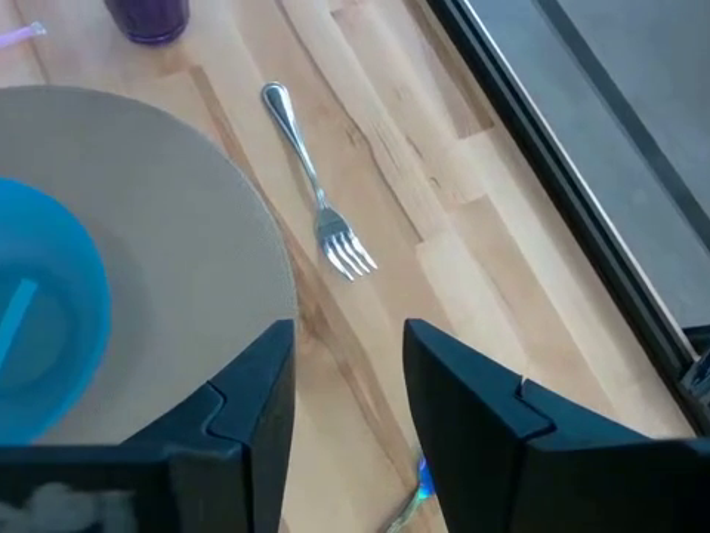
Can you tell how far the metal fork at (333, 228) is from the camera, in inches?
About 15.1 inches.

How much extra distance from the camera does point (630, 65) have compared with point (613, 394), in inches?
About 51.3 inches.

From where this photo was taken, how far away is point (281, 422), in inches?
About 3.3 inches.

Give me the range from the camera to point (450, 34). (Unit: inches)
About 18.1 inches.

Which sits further from the lens, point (462, 142) or point (482, 397)?
Point (462, 142).

Depth reading at point (465, 68), in inches?
About 18.0 inches.

